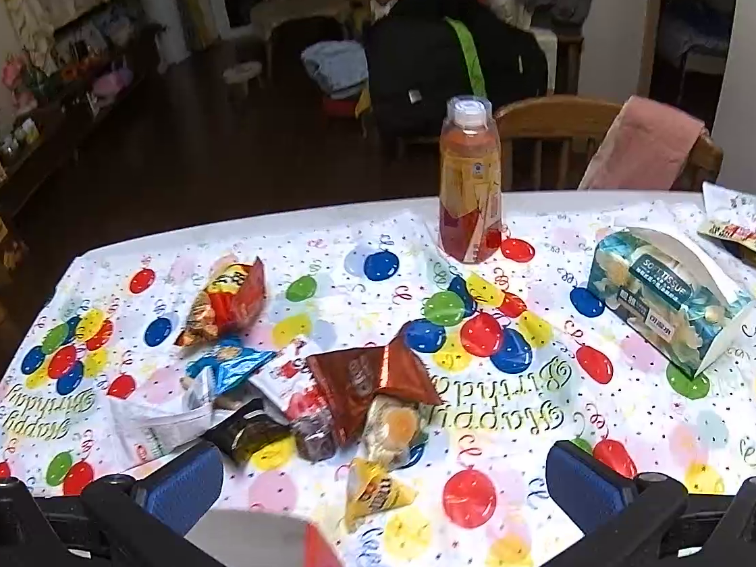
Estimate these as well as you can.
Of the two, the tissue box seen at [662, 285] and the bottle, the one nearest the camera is the tissue box.
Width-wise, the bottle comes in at 0.06 m.
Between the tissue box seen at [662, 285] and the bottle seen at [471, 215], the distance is 0.21 m.
